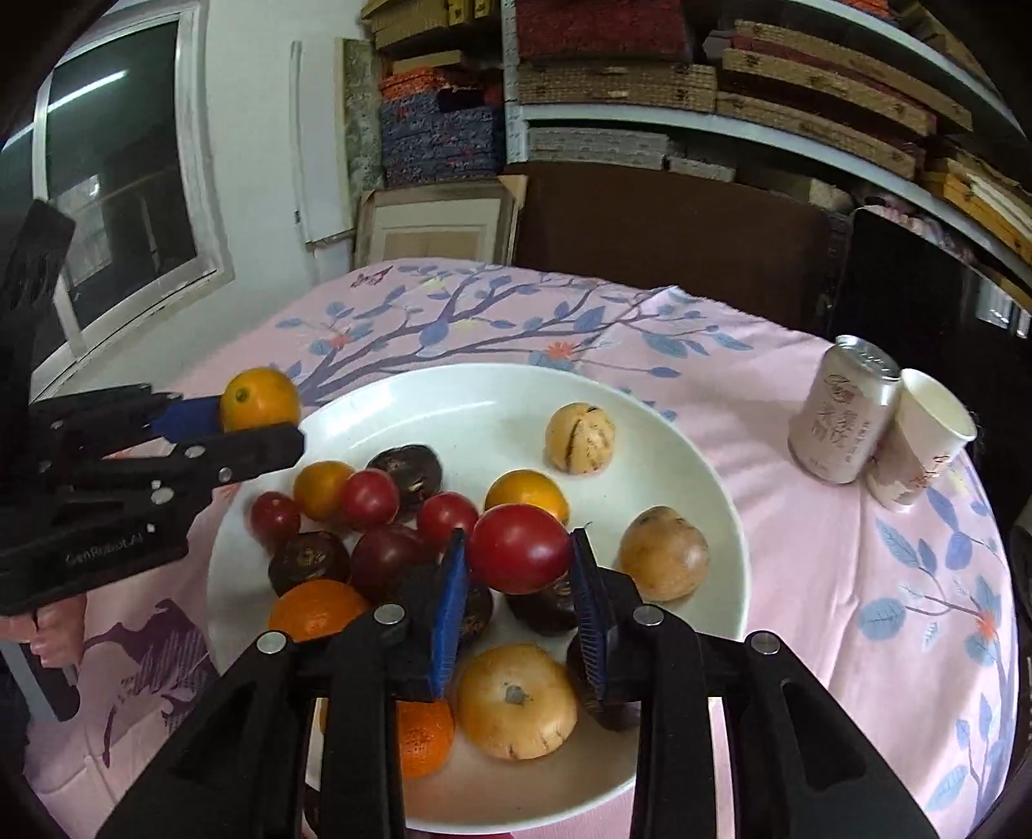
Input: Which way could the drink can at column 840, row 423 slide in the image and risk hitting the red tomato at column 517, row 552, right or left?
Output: Left.
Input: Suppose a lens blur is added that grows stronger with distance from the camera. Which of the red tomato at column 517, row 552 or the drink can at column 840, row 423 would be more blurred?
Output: The drink can.
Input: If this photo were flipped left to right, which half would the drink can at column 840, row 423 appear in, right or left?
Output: Left.
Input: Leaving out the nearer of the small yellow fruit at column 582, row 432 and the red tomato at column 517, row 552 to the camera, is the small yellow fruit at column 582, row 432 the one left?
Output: Yes.
